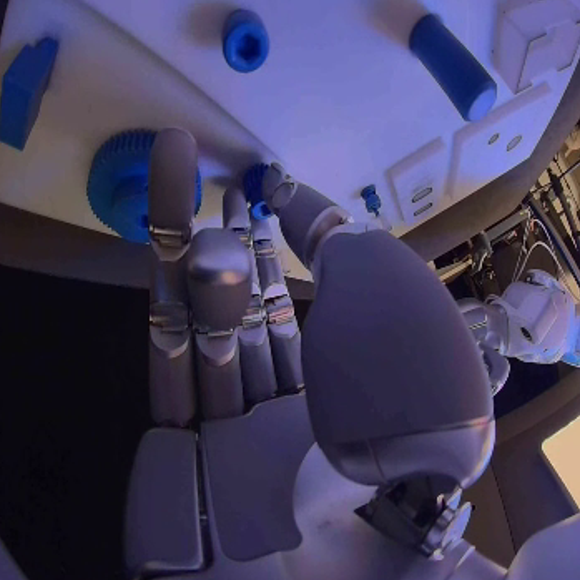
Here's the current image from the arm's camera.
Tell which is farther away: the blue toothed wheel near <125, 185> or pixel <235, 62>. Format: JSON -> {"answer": "blue toothed wheel near <125, 185>"}
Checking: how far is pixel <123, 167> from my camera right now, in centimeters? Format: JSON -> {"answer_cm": 7.8}
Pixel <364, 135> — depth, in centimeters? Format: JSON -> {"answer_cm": 11.4}
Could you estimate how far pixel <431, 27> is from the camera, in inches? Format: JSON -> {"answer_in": 1.9}
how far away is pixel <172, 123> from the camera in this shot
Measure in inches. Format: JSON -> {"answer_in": 3.2}
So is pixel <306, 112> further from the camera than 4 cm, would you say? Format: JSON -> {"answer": true}
